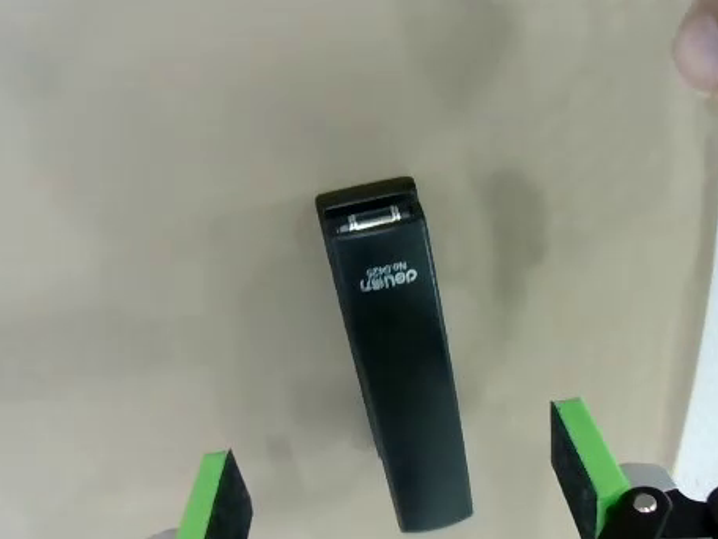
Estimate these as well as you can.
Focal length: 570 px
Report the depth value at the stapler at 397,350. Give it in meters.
0.165

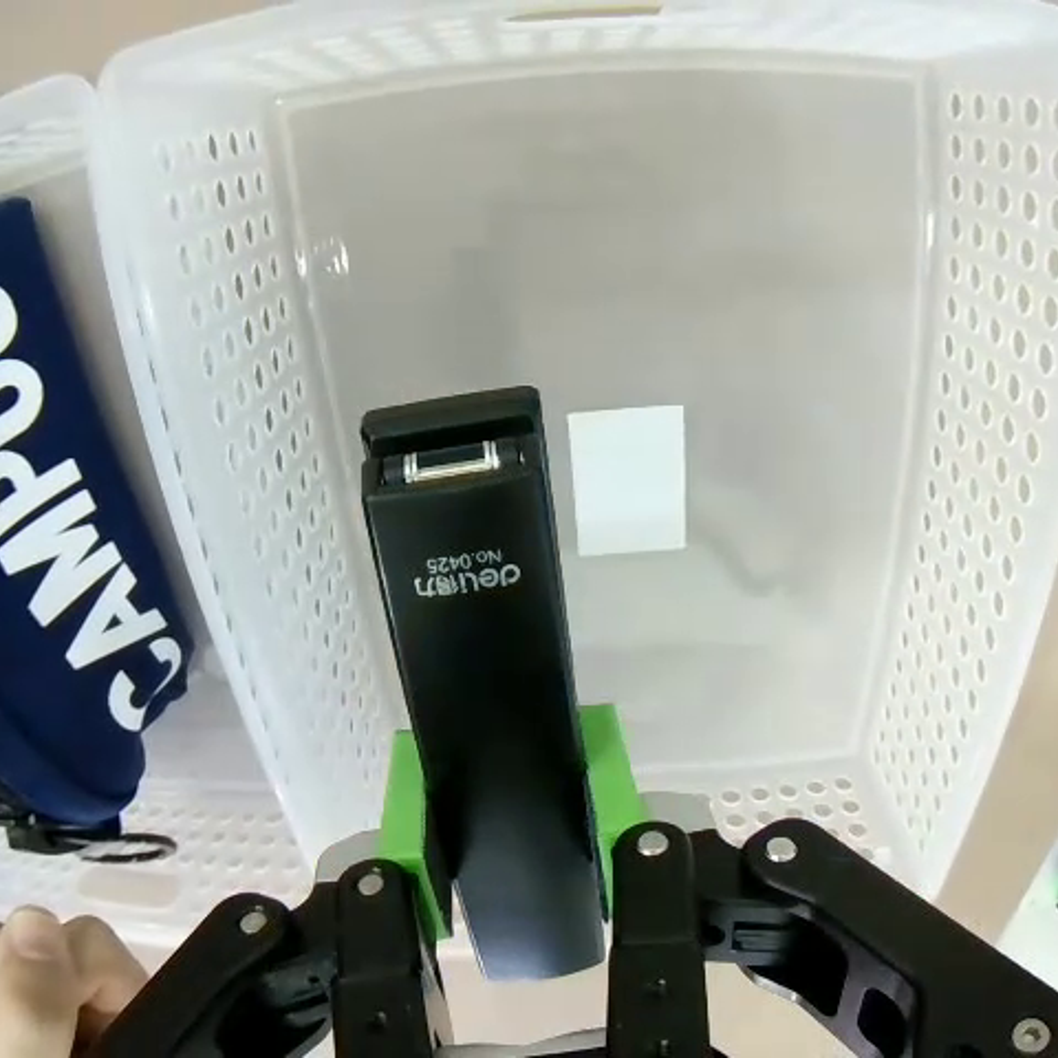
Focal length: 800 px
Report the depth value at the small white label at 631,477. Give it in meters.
0.245

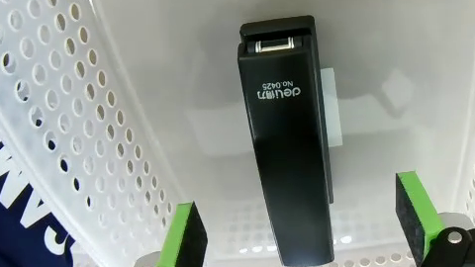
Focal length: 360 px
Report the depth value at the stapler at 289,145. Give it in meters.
0.140

